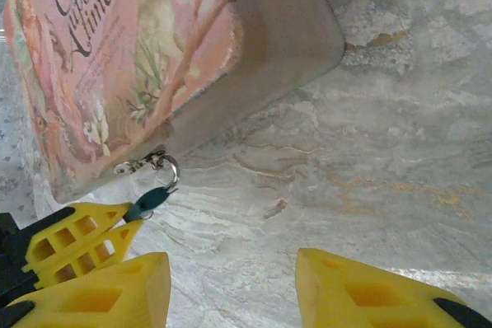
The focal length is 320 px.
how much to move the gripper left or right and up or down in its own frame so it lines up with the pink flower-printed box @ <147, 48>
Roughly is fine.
left: 1 in / up: 2 in

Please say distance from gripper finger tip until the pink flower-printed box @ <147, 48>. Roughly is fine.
approximately 4 in

